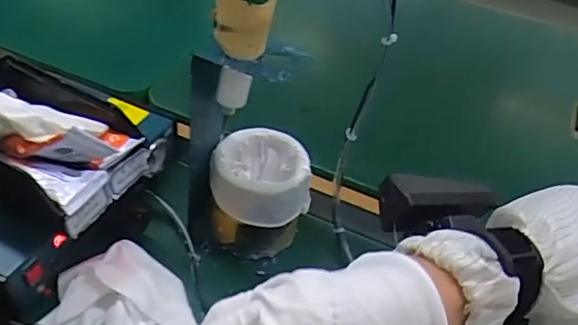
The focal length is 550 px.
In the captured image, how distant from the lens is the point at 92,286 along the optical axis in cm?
48.1

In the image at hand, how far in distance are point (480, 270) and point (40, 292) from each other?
36.7cm

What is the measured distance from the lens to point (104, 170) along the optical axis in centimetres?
44.5

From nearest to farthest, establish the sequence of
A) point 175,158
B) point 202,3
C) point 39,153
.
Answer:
point 39,153
point 175,158
point 202,3

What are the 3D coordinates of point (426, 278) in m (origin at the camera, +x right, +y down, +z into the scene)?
(0.066, 0.056, 0.270)

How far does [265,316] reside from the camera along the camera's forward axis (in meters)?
0.251

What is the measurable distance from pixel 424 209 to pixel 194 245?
280 mm

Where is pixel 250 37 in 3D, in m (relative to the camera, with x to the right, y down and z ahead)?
(-0.027, -0.088, 0.391)

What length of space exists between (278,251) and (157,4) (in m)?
0.816

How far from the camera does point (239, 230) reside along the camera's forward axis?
507mm

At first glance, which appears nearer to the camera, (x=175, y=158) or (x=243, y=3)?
(x=243, y=3)

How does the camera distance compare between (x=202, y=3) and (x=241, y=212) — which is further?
(x=202, y=3)

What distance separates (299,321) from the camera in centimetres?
24.1

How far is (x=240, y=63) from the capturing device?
40.1 cm

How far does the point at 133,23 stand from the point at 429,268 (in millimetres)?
1111

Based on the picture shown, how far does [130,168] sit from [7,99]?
112 mm

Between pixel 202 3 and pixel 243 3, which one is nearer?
pixel 243 3

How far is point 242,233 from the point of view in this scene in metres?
0.508

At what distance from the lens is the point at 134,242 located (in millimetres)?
513

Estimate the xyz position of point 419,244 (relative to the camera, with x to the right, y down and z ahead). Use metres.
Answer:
(0.070, 0.044, 0.301)

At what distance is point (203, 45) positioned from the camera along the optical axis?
4.295ft

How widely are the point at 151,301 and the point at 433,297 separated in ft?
0.921

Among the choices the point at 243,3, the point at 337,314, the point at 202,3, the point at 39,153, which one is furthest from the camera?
the point at 202,3
